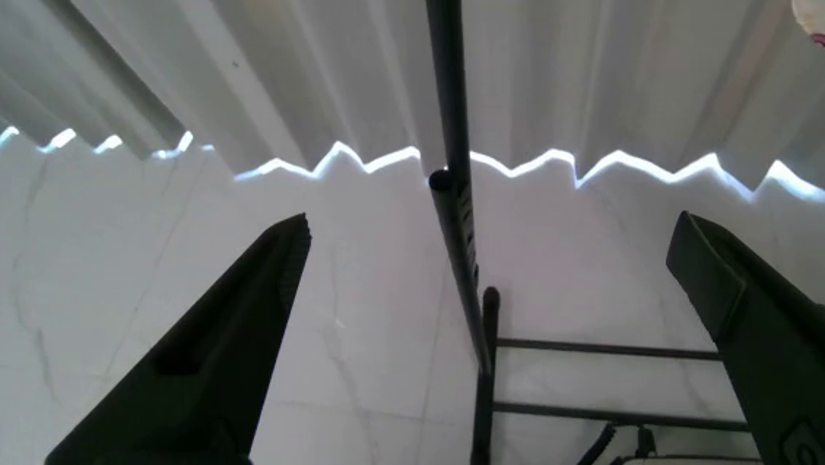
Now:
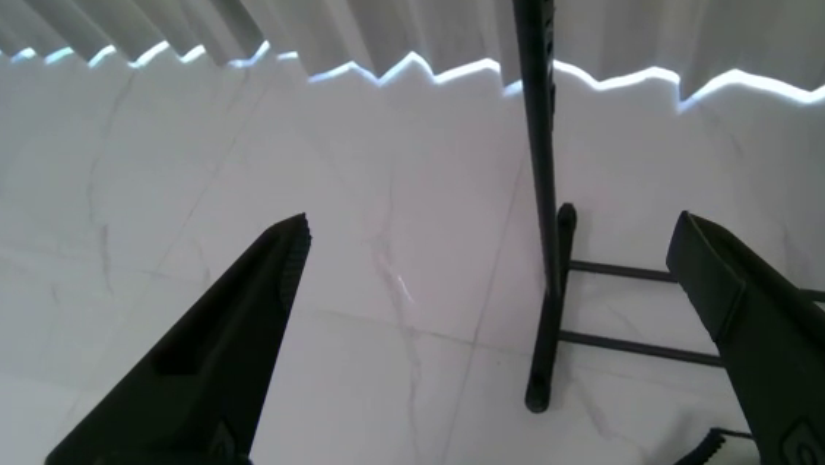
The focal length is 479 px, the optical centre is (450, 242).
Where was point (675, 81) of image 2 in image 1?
[571, 161]
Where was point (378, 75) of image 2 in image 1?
[310, 167]
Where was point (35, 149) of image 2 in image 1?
out of view
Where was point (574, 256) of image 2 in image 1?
[500, 334]
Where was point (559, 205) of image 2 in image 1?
[483, 287]
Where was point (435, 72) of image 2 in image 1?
[364, 161]
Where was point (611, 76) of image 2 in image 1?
[519, 163]
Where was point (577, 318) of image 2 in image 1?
[507, 390]
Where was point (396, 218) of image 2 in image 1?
[341, 307]
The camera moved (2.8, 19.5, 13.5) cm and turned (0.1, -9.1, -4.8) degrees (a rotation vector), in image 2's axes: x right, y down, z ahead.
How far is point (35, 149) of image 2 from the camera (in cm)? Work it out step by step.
Match in image 1: out of view, so can't triangulate
Estimated depth ≈ 141.0 cm
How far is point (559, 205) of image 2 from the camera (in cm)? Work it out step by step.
Match in image 1: (483, 287)
Lens distortion: small
With the camera's turn undone = (483, 287) rotated by (-0.1, 9.1, 4.8) degrees = (557, 295)
Parallax in y = 295 - 205 = 90 px
Pixels from centre = 295 - 242 = 53 px
Depth = (focal length * move down - pixels from centre * move ahead) / parallax = (479 * 19.5 - 53 * 13.5) / 90 = (9340.5 - 715.5) / 90 = 8625 / 90 = 95.8 cm
